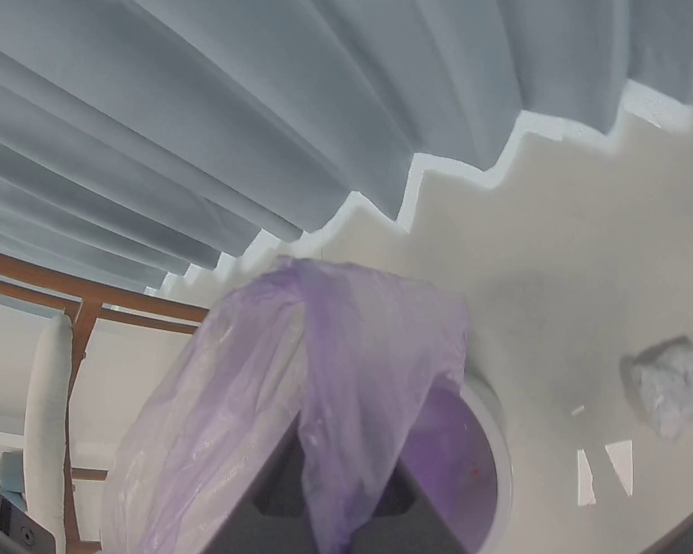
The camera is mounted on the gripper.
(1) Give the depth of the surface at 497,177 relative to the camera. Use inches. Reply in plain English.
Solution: 18.0 inches or so.
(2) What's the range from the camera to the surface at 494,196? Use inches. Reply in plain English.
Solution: It's about 17.8 inches away.
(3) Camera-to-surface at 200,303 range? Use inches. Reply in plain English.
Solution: 34.0 inches, roughly.
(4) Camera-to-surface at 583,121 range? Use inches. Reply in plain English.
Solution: It's 13.8 inches away.
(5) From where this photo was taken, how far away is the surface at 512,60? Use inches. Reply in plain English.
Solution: I'd estimate 13.1 inches.
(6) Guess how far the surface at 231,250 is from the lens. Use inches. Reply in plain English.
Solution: About 28.1 inches.
